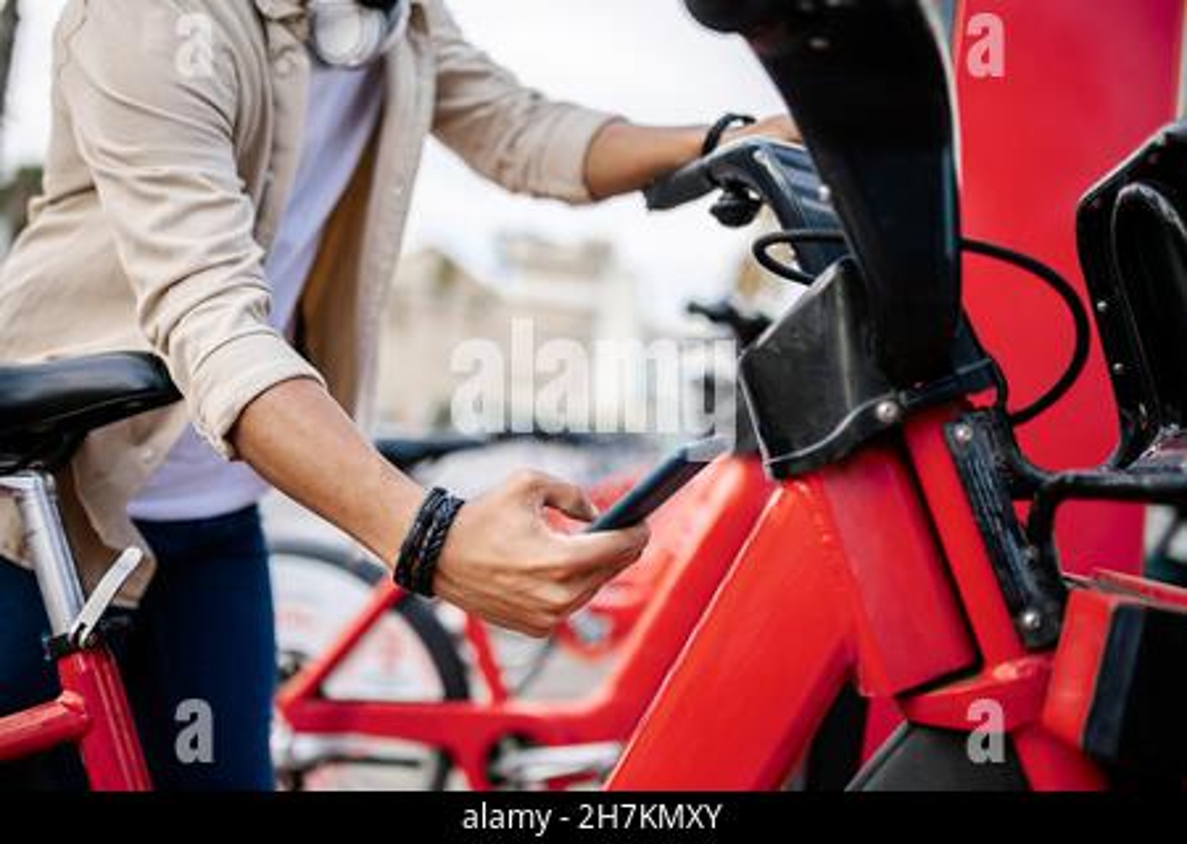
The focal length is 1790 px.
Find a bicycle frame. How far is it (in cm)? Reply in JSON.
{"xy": [557, 721], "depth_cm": 261.8}
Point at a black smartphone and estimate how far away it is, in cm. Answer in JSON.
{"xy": [660, 486], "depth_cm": 112.5}
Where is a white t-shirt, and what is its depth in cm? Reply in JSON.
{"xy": [288, 275], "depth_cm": 159.2}
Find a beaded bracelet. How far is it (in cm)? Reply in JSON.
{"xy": [426, 542], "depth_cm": 117.4}
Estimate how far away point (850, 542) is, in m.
1.093
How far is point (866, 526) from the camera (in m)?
1.088
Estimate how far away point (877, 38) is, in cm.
94.9
